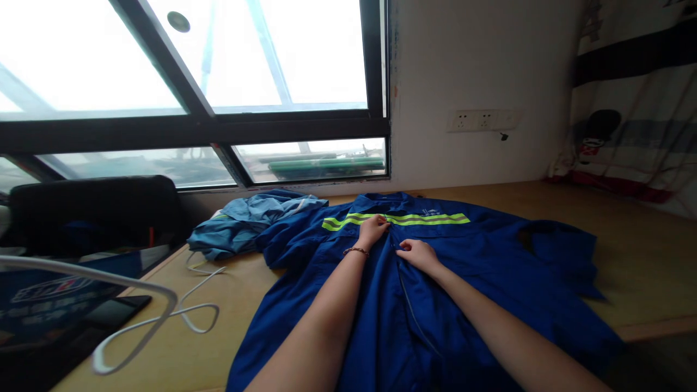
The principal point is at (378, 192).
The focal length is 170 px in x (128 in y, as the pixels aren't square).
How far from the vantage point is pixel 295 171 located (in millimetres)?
693

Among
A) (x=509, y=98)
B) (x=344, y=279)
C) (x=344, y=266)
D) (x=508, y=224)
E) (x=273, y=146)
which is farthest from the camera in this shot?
(x=273, y=146)

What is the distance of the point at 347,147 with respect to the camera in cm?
124.2

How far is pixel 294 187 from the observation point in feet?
2.27

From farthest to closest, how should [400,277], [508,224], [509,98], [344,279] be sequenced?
[509,98], [508,224], [400,277], [344,279]

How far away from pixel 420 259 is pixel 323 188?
51.6 cm

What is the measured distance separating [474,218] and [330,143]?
1120mm

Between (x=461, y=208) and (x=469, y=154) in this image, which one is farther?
(x=469, y=154)

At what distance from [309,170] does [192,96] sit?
15.78 inches

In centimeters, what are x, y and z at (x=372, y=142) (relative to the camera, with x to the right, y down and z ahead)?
(-3.7, -44.4, 112.5)

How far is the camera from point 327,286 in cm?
26.3

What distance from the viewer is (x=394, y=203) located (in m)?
0.61

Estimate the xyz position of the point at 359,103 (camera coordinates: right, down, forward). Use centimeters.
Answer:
(-6.1, -40.8, 58.1)

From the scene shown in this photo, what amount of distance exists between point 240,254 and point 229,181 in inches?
19.42

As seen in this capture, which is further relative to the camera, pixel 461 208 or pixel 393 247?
pixel 461 208

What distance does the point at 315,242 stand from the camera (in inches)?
15.96

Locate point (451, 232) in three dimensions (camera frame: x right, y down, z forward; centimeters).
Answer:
(20.1, 14.1, 46.1)

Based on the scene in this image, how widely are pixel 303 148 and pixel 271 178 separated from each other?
51.7cm

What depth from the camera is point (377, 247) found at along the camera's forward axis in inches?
15.67

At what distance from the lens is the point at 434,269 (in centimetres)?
31.0

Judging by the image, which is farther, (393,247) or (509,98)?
(509,98)

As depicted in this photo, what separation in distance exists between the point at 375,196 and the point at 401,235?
261mm

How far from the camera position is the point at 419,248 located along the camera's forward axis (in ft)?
1.16
